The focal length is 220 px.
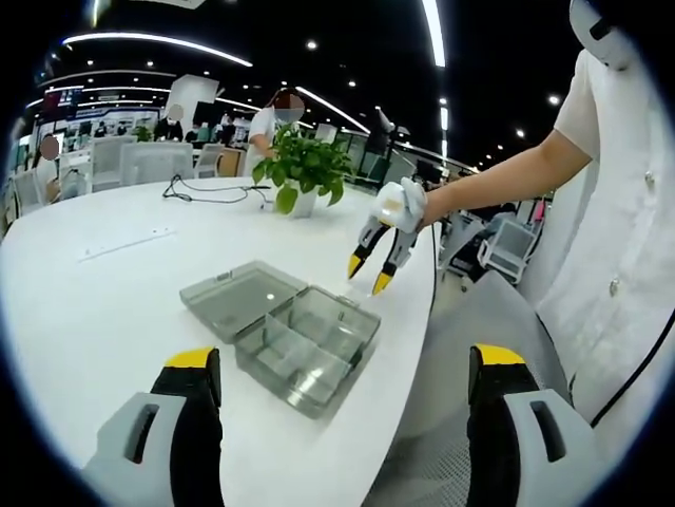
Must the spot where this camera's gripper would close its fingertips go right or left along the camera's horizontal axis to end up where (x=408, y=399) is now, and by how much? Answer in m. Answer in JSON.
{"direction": "right", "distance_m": 0.084}

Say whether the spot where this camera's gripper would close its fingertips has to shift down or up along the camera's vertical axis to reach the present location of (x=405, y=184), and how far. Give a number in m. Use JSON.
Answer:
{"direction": "up", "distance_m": 0.154}

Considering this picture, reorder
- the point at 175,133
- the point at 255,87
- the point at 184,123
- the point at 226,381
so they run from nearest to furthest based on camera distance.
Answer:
the point at 226,381
the point at 175,133
the point at 184,123
the point at 255,87

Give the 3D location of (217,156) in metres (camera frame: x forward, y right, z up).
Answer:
(2.445, -1.657, 1.273)

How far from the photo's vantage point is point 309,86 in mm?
4033

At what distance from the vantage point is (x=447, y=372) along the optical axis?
0.805 feet

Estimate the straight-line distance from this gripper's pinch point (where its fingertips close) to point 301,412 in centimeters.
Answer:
13.3

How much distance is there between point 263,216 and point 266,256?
0.276 meters

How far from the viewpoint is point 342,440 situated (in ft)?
0.527

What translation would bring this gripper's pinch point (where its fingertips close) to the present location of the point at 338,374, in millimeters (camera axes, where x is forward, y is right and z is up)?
(105, -8, -77)

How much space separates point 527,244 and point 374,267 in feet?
6.745

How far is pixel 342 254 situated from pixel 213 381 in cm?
51.4

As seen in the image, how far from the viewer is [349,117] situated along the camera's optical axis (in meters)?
5.077

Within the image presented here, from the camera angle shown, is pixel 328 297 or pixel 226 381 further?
pixel 328 297

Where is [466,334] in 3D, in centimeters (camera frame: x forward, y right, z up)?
(27.6, 18.5, -12.2)

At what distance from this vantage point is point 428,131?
15.225ft

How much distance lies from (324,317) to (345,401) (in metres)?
0.138

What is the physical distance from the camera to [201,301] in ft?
0.786

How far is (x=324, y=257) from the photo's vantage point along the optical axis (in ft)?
1.743

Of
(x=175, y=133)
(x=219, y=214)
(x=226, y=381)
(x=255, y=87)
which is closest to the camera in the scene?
(x=226, y=381)

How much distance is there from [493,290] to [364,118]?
19.142 ft

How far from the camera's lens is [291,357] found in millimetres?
243

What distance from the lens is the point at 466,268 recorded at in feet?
9.050

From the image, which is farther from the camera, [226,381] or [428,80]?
[428,80]

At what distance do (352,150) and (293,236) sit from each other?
16.726ft

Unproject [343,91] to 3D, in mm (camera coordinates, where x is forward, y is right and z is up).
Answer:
(4023, 35, 3580)

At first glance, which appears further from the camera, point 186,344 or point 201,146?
point 201,146
